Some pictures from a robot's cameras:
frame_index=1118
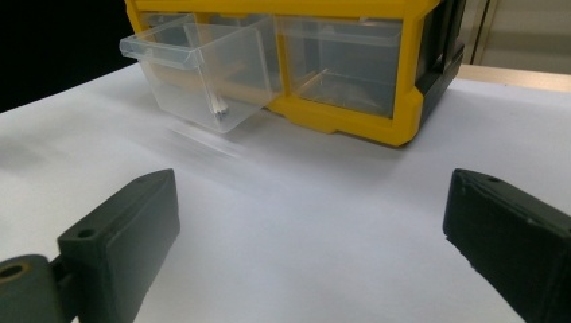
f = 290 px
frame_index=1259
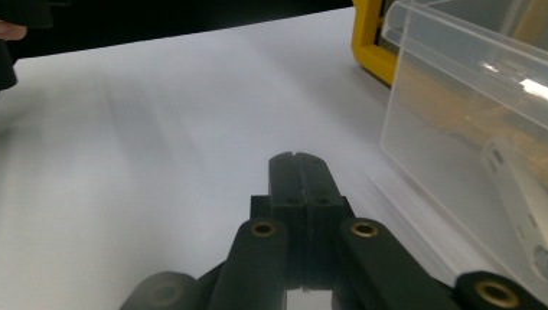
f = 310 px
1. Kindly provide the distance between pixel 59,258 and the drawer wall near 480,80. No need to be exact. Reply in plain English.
About 200 millimetres apart.
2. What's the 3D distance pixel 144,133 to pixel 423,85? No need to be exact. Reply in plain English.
About 190 millimetres.
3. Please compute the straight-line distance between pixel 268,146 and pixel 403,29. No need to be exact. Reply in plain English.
Around 116 millimetres, point to point.
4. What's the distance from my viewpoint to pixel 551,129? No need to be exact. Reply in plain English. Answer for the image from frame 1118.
Its depth is about 256 millimetres.
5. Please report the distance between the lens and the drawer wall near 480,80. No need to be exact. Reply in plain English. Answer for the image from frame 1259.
I'd say 103 millimetres.
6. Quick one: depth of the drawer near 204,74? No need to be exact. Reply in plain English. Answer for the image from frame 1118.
About 234 millimetres.
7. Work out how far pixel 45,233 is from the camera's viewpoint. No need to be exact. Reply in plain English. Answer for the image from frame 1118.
231 millimetres, roughly.
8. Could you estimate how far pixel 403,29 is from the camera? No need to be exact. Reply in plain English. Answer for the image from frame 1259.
Pixel 403,29 sits about 132 millimetres away.
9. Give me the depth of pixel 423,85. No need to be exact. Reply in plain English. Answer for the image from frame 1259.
142 millimetres from the camera.
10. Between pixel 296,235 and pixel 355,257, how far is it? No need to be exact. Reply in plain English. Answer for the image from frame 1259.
Best guess: 21 millimetres.
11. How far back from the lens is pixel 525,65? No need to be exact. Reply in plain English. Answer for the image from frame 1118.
The depth is 1117 millimetres.
